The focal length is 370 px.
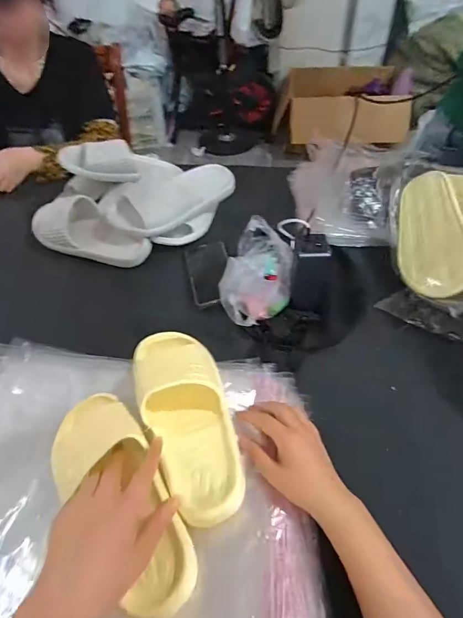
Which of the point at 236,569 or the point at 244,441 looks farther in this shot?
the point at 244,441

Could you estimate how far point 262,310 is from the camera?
0.590 meters

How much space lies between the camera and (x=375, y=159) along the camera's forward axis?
0.878m

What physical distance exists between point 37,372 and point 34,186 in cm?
68.2

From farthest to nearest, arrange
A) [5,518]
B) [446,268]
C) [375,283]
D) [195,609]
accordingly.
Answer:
[375,283] > [446,268] > [5,518] > [195,609]

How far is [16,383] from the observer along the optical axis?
0.476 meters

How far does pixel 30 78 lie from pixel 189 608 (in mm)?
1294

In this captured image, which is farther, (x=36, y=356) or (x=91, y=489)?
(x=36, y=356)

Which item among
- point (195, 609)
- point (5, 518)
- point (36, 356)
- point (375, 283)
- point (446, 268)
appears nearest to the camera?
point (195, 609)

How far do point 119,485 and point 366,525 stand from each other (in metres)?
0.241

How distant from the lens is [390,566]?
0.338m

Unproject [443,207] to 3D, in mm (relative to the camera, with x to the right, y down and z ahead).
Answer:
(355, -169, 624)

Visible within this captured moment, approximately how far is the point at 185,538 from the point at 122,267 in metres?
0.515

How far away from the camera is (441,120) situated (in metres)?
0.873

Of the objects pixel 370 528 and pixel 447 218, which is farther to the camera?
pixel 447 218

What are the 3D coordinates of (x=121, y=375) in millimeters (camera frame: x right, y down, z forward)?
(-150, 90, 510)

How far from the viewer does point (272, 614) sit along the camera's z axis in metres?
0.331

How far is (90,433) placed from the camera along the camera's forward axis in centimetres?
45.8

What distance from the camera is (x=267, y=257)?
677 millimetres

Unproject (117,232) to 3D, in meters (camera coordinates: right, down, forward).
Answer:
(-0.223, -0.151, 0.735)

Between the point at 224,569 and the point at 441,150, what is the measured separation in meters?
0.922

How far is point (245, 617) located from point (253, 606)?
1.1 cm

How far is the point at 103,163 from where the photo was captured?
30.47 inches
